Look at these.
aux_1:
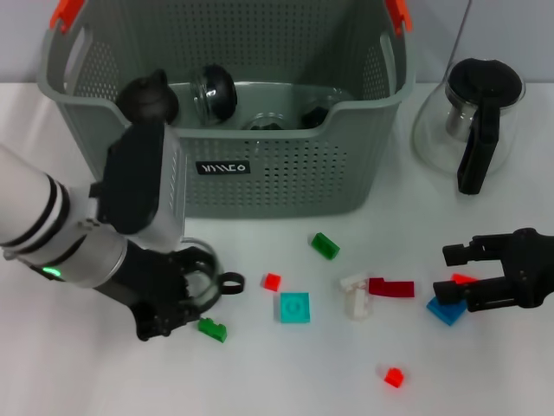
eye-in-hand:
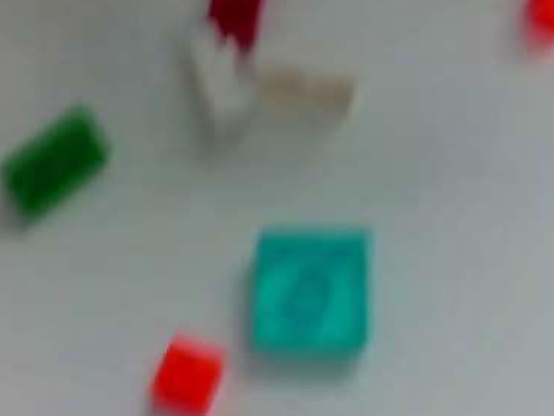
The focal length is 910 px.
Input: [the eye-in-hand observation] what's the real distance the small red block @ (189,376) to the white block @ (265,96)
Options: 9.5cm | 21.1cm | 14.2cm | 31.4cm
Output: 9.5cm
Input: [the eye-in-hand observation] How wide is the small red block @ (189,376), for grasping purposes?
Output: 1.7cm.
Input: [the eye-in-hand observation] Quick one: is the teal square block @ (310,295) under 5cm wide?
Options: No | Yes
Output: Yes
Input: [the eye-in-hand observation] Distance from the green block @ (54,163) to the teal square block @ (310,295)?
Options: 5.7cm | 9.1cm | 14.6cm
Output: 9.1cm
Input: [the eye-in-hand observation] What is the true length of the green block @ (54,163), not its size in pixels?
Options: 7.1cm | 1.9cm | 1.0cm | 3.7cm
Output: 3.7cm
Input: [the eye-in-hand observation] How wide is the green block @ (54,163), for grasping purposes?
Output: 2.1cm.
